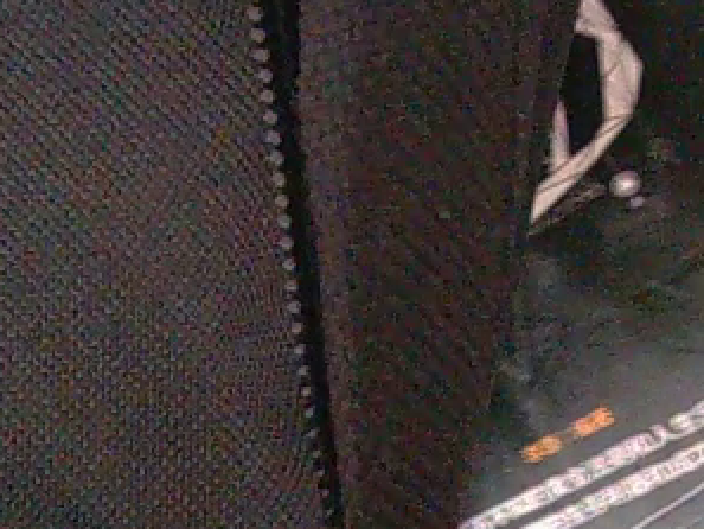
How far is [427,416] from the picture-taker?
7.6cm

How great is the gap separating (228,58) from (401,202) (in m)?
0.08

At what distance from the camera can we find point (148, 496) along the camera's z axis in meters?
0.15

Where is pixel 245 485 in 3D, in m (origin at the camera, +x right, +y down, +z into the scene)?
(-0.017, 0.036, 0.149)

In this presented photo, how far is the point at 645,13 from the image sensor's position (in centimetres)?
13.9

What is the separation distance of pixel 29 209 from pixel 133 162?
2.1cm

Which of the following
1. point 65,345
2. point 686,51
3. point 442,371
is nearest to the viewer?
point 442,371

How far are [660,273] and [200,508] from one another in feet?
0.28

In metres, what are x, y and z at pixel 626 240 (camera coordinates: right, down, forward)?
(0.044, -0.004, 0.148)

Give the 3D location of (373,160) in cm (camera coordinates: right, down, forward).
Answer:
(0.2, -0.8, 7.6)

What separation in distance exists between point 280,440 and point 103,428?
31 mm

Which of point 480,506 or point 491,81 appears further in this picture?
point 480,506

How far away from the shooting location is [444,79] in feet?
0.26

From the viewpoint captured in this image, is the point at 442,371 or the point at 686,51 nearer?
the point at 442,371

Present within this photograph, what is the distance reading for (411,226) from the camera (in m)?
0.08

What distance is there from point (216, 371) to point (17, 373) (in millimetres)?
36

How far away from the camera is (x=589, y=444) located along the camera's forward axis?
0.16 meters

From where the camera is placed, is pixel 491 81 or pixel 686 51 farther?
pixel 686 51

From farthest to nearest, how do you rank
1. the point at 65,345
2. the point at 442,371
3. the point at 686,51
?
the point at 65,345
the point at 686,51
the point at 442,371

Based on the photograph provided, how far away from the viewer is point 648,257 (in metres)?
0.15

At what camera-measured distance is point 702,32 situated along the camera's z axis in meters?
0.14

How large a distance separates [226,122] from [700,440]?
9.4 centimetres

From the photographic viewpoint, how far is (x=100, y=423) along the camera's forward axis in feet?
0.51
